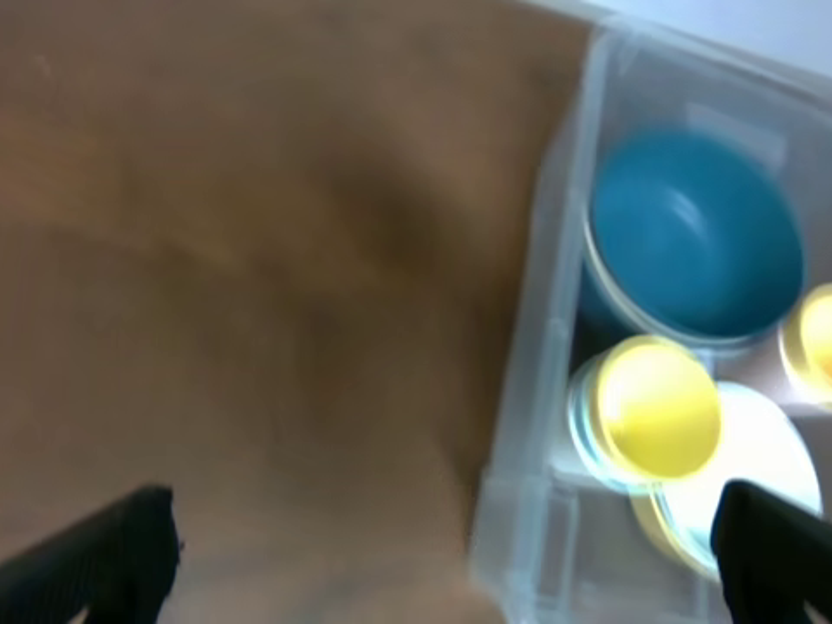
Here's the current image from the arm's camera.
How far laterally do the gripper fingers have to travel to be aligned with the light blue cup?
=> It's 0.208 metres to the right.
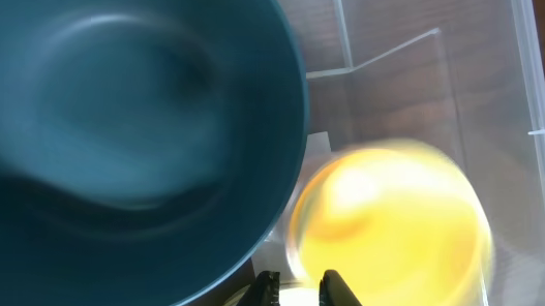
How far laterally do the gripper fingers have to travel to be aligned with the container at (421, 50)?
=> It's 0.101 metres to the right.
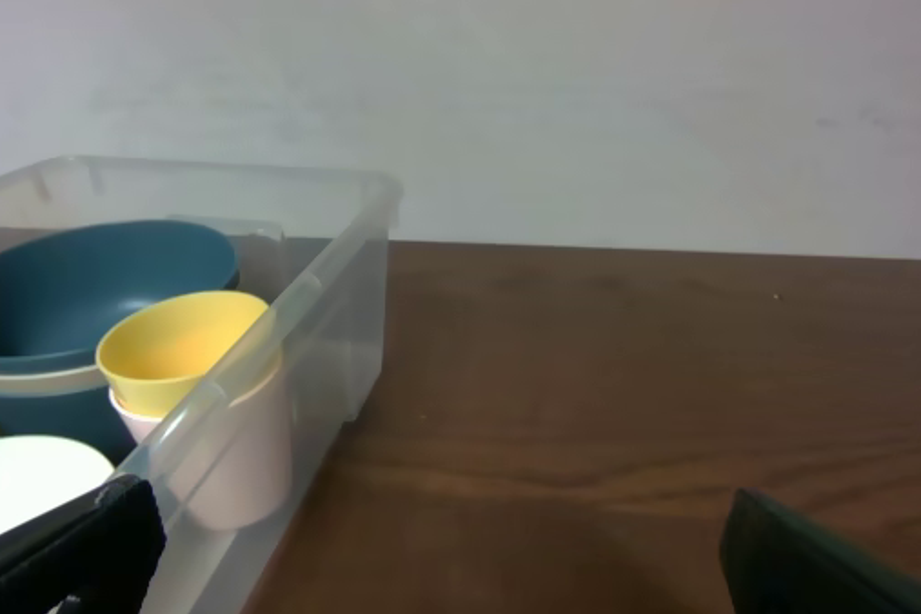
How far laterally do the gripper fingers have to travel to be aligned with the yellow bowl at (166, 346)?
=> It's 0.123 metres to the left.
